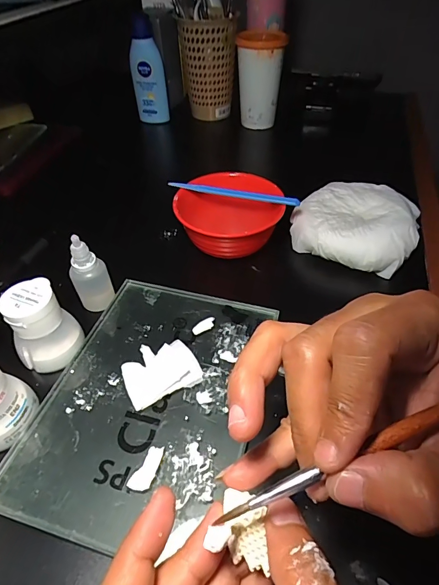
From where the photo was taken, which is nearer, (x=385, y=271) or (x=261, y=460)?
(x=261, y=460)

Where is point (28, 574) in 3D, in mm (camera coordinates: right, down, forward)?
(-128, 189, 254)

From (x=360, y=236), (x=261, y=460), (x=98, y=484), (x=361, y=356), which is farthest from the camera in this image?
(x=360, y=236)

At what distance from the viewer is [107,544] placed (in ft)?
0.71

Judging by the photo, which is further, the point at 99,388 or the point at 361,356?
the point at 99,388

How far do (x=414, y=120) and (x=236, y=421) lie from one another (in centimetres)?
87.2

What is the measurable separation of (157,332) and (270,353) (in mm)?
172

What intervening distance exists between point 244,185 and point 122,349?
0.22m

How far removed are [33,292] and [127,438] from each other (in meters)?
0.13

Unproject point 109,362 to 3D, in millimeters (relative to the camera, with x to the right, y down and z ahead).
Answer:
(-86, 55, 292)

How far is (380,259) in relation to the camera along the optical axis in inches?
13.48

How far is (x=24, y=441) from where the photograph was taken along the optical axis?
25.7 cm

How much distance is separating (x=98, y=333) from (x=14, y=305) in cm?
7.2

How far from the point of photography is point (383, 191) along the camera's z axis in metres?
0.39

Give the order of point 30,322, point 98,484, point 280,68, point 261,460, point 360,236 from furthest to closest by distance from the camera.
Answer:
point 280,68 > point 360,236 > point 30,322 > point 98,484 > point 261,460

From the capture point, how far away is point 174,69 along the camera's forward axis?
0.62 meters

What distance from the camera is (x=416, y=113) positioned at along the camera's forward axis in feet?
2.52

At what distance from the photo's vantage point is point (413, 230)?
1.158 feet

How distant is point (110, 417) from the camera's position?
26.3cm

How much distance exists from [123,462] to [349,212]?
12.24 inches

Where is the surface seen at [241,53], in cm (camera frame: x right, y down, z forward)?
(3.2, -35.1, 53.6)

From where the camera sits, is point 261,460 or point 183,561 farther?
point 261,460

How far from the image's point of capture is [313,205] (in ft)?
1.28
